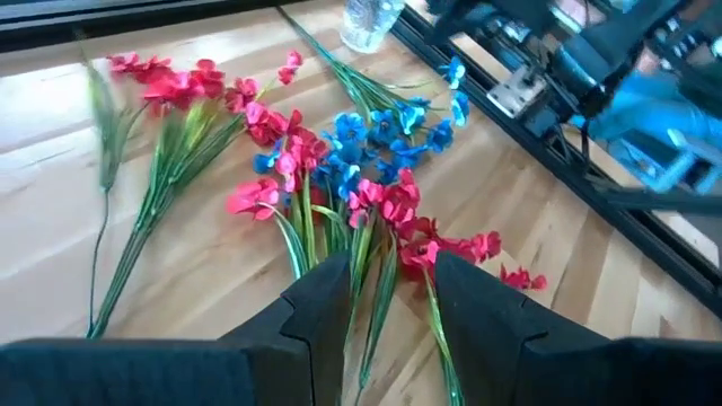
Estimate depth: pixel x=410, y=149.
0.409 m
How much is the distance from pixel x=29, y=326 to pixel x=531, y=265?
0.429 m
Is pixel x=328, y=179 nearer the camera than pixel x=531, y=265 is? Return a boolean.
true
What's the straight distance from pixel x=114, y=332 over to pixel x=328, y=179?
0.185 m
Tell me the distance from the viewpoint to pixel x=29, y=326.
0.209 m
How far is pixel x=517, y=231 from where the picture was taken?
0.428 m
